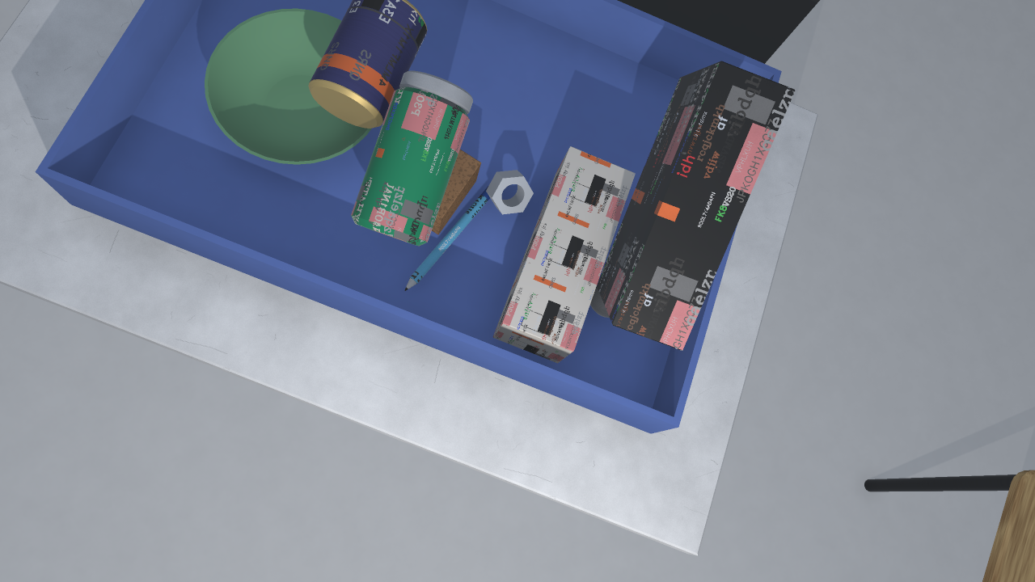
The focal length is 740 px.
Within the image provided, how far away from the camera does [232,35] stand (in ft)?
2.374

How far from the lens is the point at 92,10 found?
29.82 inches

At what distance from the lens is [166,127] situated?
2.410ft

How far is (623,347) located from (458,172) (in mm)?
241

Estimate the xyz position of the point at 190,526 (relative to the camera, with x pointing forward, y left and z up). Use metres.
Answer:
(1.463, 0.645, -0.465)

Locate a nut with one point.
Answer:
[518, 197]

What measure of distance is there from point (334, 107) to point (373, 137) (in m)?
0.076

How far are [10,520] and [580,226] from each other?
1342 mm

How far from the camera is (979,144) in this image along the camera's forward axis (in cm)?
203.4

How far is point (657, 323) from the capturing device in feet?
1.877

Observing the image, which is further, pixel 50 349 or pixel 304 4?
pixel 50 349

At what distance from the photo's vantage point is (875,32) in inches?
81.74

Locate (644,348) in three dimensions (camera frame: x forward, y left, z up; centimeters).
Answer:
(75.6, -12.9, -5.9)

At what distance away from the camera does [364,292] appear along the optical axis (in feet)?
2.375

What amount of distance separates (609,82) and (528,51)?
0.097 meters

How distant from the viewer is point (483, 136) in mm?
789

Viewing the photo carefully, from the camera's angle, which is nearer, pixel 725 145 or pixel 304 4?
pixel 725 145

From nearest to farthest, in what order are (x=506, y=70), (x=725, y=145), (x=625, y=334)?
1. (x=725, y=145)
2. (x=625, y=334)
3. (x=506, y=70)
